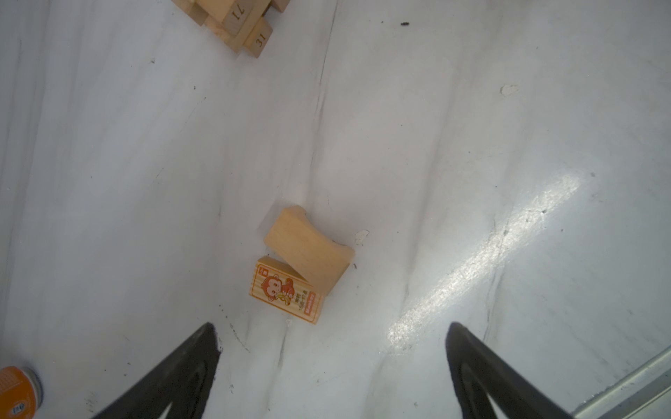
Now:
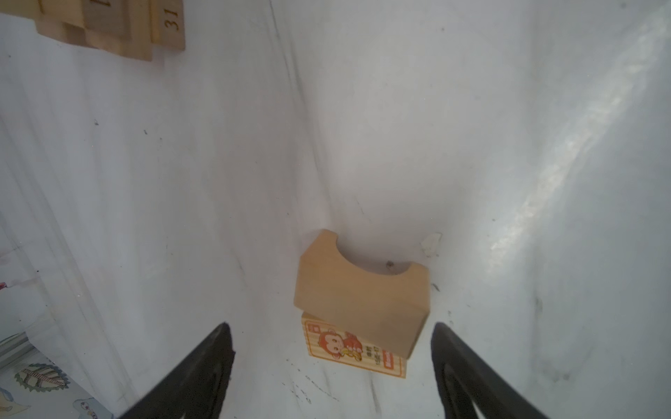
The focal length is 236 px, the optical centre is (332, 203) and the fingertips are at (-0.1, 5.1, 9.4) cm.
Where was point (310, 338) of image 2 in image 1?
[256, 279]
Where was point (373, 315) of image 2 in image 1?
[315, 260]
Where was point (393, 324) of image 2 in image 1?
[326, 268]
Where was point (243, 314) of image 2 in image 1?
[199, 251]
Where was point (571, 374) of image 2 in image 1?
[413, 345]
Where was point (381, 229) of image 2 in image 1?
[335, 217]
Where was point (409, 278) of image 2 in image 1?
[343, 248]
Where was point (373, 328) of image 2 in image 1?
[313, 269]
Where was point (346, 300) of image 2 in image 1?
[301, 245]
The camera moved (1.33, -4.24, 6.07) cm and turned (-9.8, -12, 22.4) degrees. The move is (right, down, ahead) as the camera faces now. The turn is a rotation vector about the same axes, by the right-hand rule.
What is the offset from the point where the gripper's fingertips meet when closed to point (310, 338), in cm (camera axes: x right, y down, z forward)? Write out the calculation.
Match in image 1: (256, 279)
Lens distortion: small
Without the rotation = (256, 279) rotated by (9.8, 12, -22.4) degrees = (333, 248)
Shift in y = 248 - 338 = -90 px
Pixels from centre = 248 - 203 = 45 px
Depth = (focal length * move down - pixels from centre * move ahead) / shift = (236 * (-4.24) - 45 * 6.07) / (-90) = (-1000.64 - 273.15) / (-90) = -1273.79 / (-90) = 14.2 cm
Right of the camera ≈ -1.3 cm
Down from the camera ≈ 7.7 cm
Offset = (right, down, depth) - fingertips = (-1.3, 7.7, 14.2) - (-0.1, 5.1, 9.4) = (-1.2, 2.6, 4.8) cm
If I closed now, would that point be between the fingertips? no
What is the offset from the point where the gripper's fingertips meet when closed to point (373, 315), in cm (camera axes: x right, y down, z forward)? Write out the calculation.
Match in image 1: (315, 260)
Lens distortion: small
Without the rotation = (315, 260) rotated by (9.8, 12, -22.4) degrees = (378, 213)
Shift in y = 213 - 315 = -102 px
Pixels from centre = 213 - 203 = 10 px
Depth = (focal length * move down - pixels from centre * move ahead) / shift = (236 * (-4.24) - 10 * 6.07) / (-102) = (-1000.64 - 60.7) / (-102) = -1061.34 / (-102) = 10.4 cm
Right of the camera ≈ 1.8 cm
Down from the camera ≈ 4.7 cm
Offset = (right, down, depth) - fingertips = (1.8, 4.7, 10.4) - (-0.1, 5.1, 9.4) = (1.9, -0.4, 1.0) cm
If I closed now, would that point be between the fingertips? maybe
